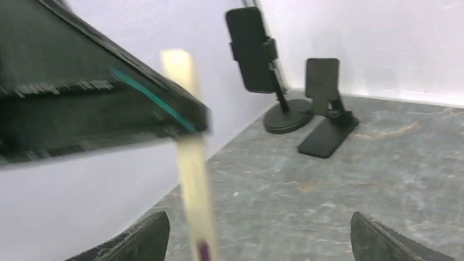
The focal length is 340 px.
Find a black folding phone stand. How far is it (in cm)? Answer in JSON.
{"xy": [331, 132], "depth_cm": 61.8}
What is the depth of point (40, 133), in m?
0.12
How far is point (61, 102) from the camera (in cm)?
12.0
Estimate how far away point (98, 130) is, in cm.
12.7
